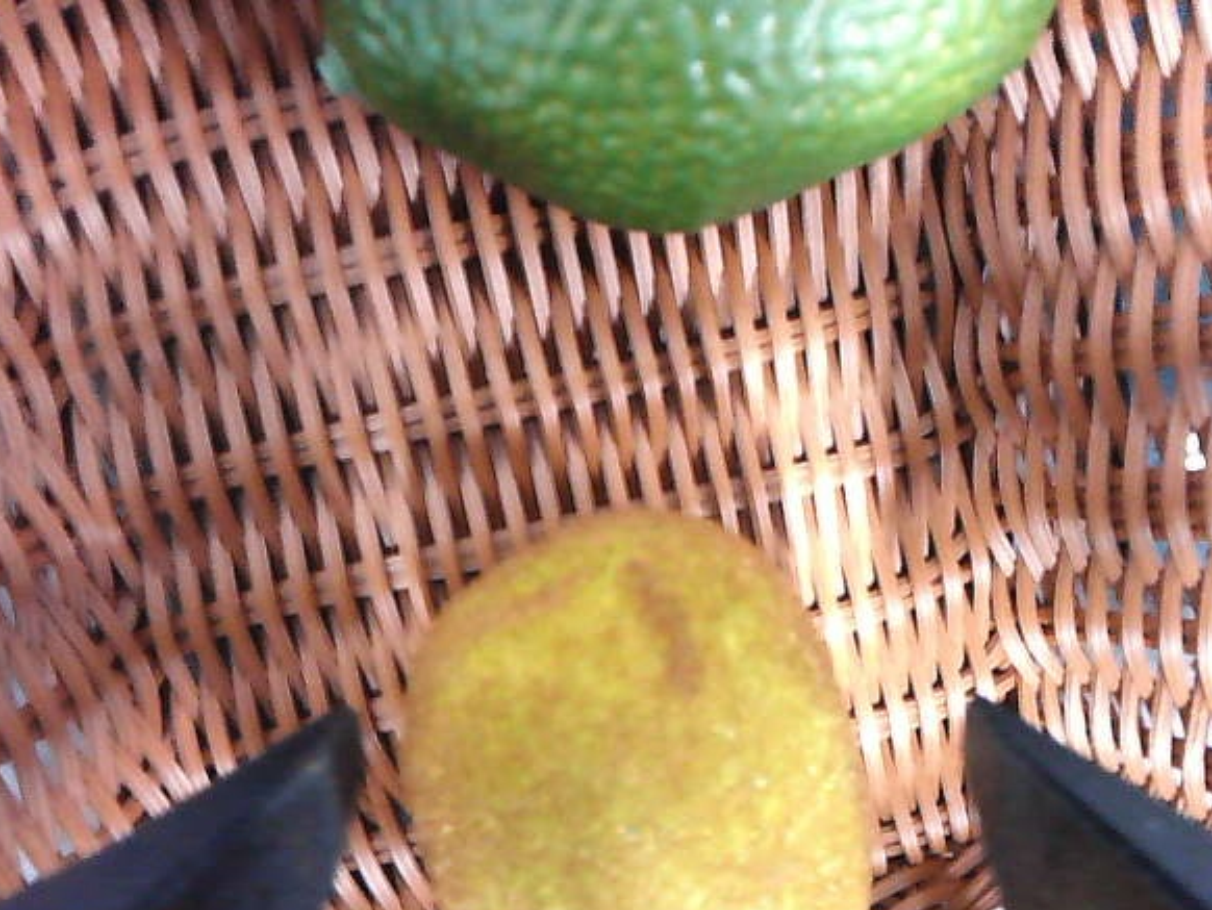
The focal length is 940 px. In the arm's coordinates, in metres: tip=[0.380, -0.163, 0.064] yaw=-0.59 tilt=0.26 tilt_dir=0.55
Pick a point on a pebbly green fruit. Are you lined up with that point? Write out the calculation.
Pebbly green fruit: pixel (682, 94)
Going straight down, the gripper lands at: (673, 728)
Gap right in the picture ≈ -0.002 m
Gap up in the picture ≈ 0.072 m
Picture right, in the arm's axes = (cos(yaw), sin(yaw)) = (cos(-0.59), sin(-0.59)) = (0.831, -0.556)
Picture up, in the arm's axes = (-sin(yaw), cos(yaw)) = (0.556, 0.831)
Move = gap right · picture right + gap up · picture up = -0.002 · (0.831, -0.556) + 0.072 · (0.556, 0.831) = (0.038, 0.061) m
Target = tip + move = (0.380, -0.163) + (0.038, 0.061) = (0.418, -0.102) m
Length of the move = √(0.038² + 0.061²) = 0.072 m
Lined up (within 0.02 m)? 0.072 ≥ 0.02, so no
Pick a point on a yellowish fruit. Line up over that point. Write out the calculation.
Yellowish fruit: pixel (634, 765)
Going straight down, the gripper lands at: (673, 728)
Gap right in the picture ≈ -0.006 m
Gap up in the picture ≈ 0.003 m
Picture right, in the arm's axes = (cos(yaw), sin(yaw)) = (cos(-0.59), sin(-0.59)) = (0.831, -0.556)
Picture up, in the arm's axes = (-sin(yaw), cos(yaw)) = (0.556, 0.831)
Move = gap right · picture right + gap up · picture up = -0.006 · (0.831, -0.556) + 0.003 · (0.556, 0.831) = (-0.003, 0.006) m
Target = tip + move = (0.380, -0.163) + (-0.003, 0.006) = (0.377, -0.157) m
Length of the move = √((-0.003)² + 0.006²) = 0.007 m
Lined up before moving (within 0.02 m)? 0.007 < 0.02, so yes
